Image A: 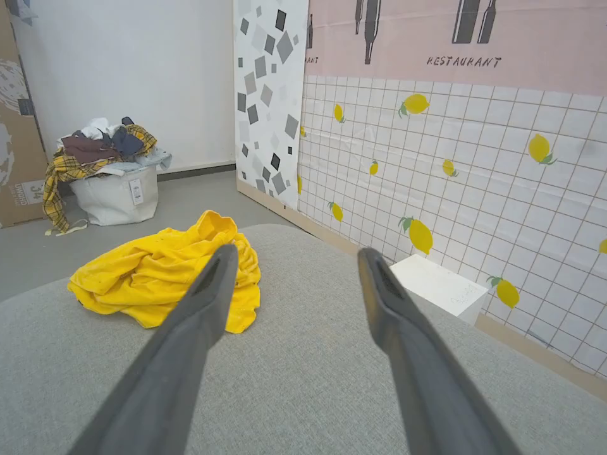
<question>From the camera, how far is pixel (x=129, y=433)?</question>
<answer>Maybe 0.056 meters.</answer>
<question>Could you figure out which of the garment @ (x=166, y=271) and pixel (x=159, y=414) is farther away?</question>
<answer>I'd go with the garment @ (x=166, y=271).</answer>
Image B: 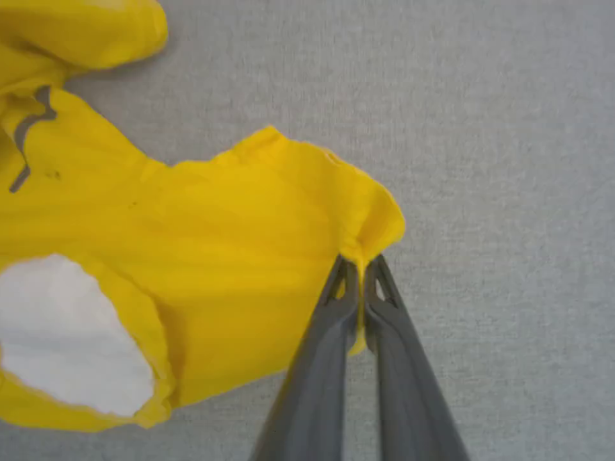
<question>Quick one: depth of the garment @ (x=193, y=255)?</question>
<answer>Looks like 0.160 meters.</answer>
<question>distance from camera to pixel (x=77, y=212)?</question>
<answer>Its depth is about 0.164 meters.</answer>
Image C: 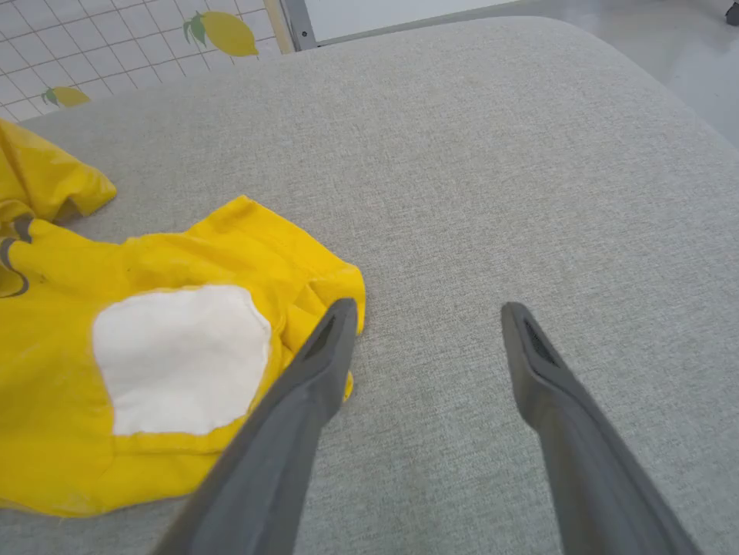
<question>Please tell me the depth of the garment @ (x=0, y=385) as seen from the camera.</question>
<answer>About 0.141 meters from the camera.</answer>
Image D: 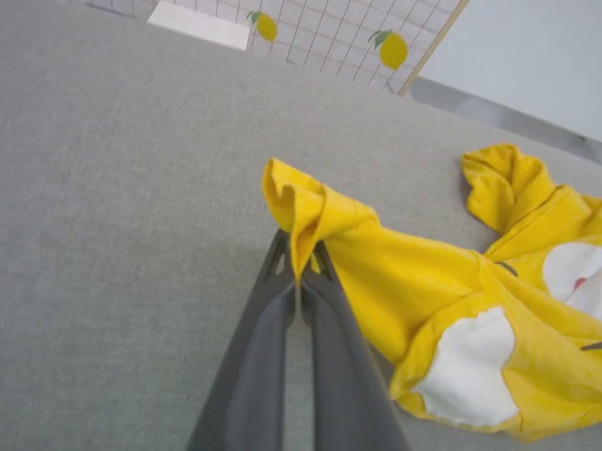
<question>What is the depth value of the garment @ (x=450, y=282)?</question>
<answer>About 0.135 meters from the camera.</answer>
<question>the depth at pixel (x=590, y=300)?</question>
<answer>The depth is 0.226 meters.</answer>
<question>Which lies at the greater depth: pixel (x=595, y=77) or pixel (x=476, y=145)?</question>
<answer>That's pixel (x=595, y=77).</answer>
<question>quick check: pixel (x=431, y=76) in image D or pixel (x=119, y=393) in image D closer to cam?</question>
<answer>pixel (x=119, y=393) in image D</answer>
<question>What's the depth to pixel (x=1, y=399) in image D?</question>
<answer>Close to 0.128 meters.</answer>
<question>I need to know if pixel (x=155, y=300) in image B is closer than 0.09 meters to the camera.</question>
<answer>No.</answer>
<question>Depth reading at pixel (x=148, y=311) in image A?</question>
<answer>Maybe 0.339 meters.</answer>
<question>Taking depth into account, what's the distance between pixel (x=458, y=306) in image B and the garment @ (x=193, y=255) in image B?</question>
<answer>0.137 meters or so.</answer>
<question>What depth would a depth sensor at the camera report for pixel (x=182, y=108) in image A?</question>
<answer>That's 1.782 meters.</answer>
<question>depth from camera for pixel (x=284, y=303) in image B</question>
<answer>Around 0.154 meters.</answer>
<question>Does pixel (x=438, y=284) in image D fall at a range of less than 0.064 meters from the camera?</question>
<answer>No.</answer>
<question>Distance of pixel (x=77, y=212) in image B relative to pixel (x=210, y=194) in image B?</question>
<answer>It's about 0.064 meters.</answer>
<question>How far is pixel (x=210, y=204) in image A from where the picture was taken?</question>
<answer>It's 1.590 meters away.</answer>
